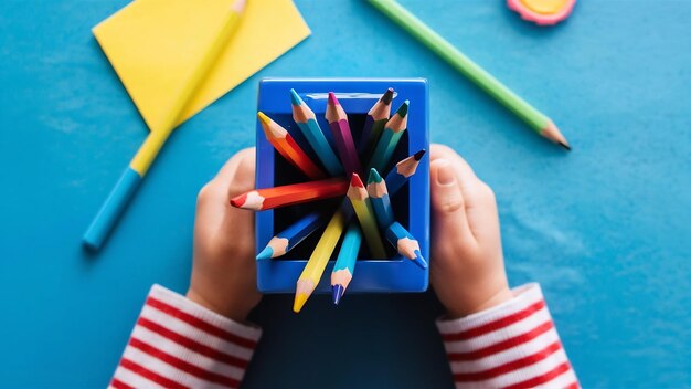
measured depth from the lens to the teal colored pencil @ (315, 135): 37.4 centimeters.
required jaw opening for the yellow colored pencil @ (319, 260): 0.6 centimeters.
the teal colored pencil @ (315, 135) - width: 0.6 centimeters.
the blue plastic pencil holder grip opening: 6.8 centimeters.
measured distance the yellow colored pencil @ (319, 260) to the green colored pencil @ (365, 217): 2.5 centimeters.
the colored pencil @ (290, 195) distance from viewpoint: 36.9 centimeters.
